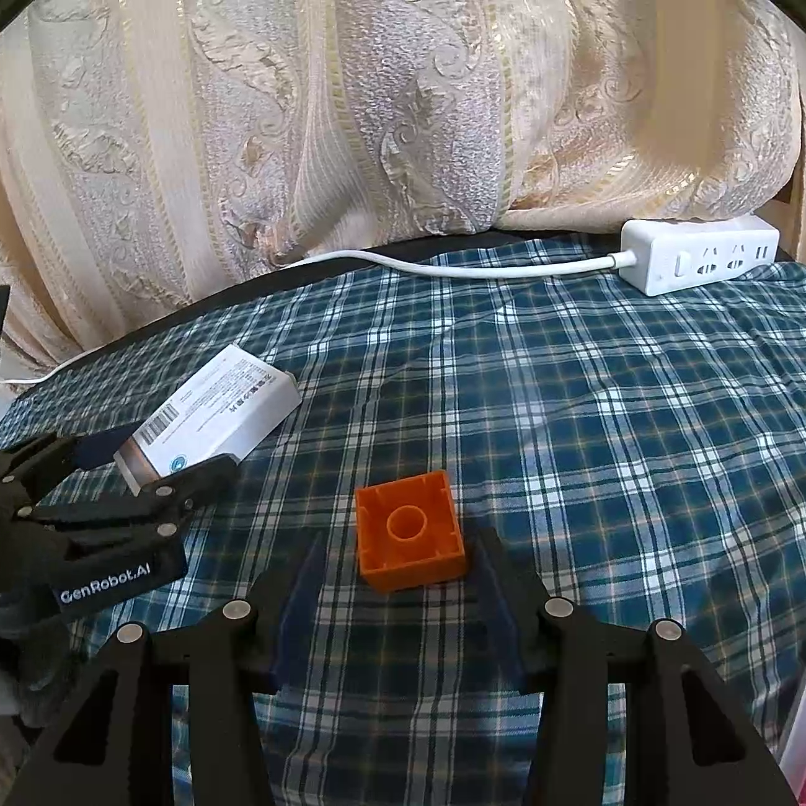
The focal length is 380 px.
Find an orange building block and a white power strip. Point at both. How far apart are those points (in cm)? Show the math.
Orange building block: at (410, 544), depth ≈ 11.3 cm
White power strip: at (678, 256), depth ≈ 17.6 cm
Difference in the image plane ≈ 22.8 cm
Depth difference = 17.6 - 11.3 = 6.3 cm
Straight-line distance = √(difference in the image plane² + depth difference²) = √(22.8² + 6.3²) = 23.7 cm
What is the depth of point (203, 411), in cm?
18.5
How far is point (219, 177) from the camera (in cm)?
24.4
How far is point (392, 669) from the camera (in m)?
0.106
